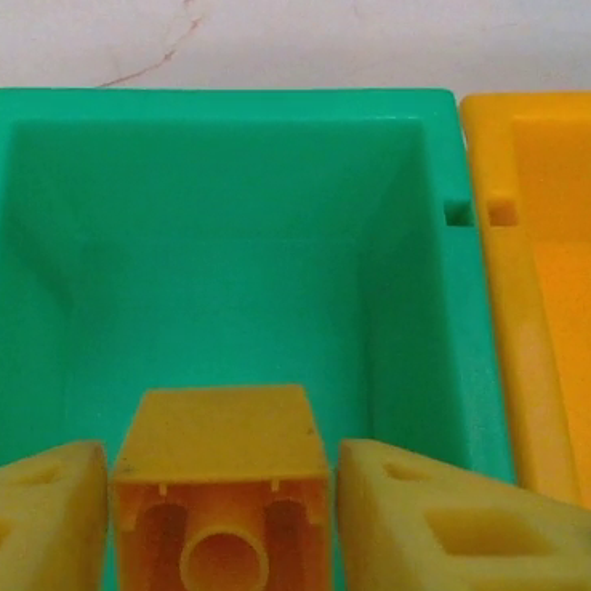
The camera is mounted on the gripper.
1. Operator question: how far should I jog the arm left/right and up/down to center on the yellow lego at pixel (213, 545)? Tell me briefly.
Approximately 1 mm left and 5 mm down.
